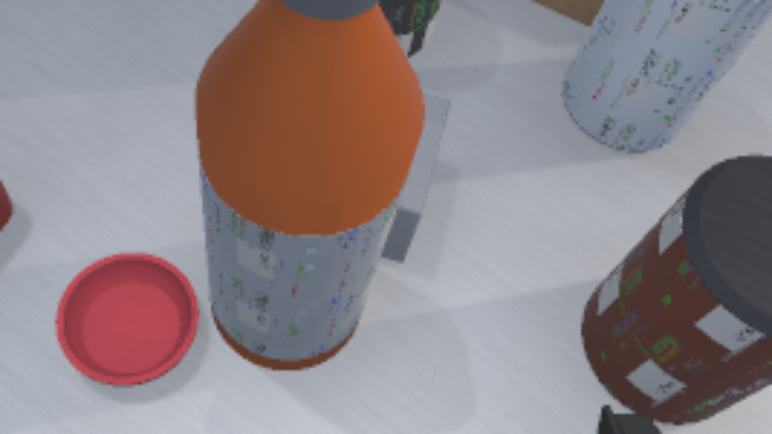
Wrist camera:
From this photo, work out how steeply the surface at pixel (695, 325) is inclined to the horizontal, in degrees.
90
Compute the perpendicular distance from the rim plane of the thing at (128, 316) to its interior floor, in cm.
1.3
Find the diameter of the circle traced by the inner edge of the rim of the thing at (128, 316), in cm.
5.3
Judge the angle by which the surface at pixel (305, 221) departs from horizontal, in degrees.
90
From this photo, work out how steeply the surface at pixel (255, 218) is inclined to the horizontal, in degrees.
90
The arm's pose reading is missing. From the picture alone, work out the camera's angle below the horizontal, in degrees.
61
